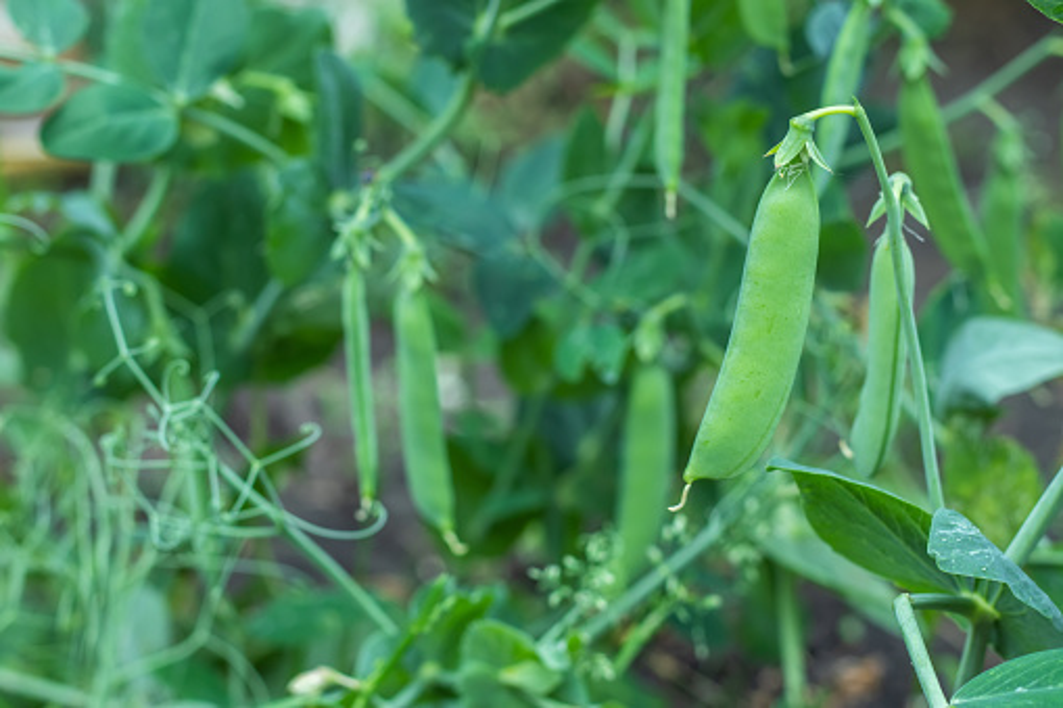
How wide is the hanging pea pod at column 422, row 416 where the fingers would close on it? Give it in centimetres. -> Probably around 1.2 centimetres.
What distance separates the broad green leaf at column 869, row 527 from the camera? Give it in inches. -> About 15.7 inches from the camera.
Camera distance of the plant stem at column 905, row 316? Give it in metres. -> Roughly 0.387 metres.
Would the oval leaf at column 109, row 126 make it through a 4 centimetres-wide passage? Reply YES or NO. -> YES
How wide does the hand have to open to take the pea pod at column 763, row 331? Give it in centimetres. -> 1.5 centimetres or so.
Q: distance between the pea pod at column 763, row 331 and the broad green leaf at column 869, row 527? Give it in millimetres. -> Roughly 62 millimetres.
